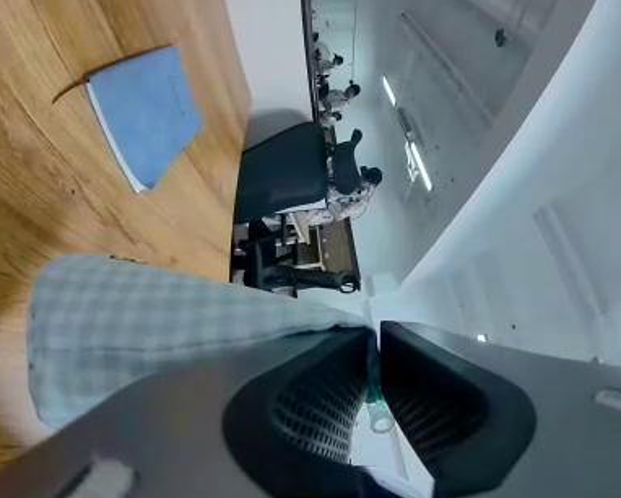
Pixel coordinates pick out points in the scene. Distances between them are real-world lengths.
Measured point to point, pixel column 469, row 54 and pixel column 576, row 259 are 3.2 m apart.
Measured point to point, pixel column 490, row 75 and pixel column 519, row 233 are 2.2 m apart.
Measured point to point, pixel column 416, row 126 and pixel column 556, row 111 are 4.2 m apart.
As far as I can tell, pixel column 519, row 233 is 2.6 m from the camera.
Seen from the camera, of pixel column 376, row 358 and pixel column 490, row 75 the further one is pixel column 490, row 75.
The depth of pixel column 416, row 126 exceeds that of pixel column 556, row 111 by 3.7 m.
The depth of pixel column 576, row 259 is 1.7 m.
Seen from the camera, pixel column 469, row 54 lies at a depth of 2.4 m.
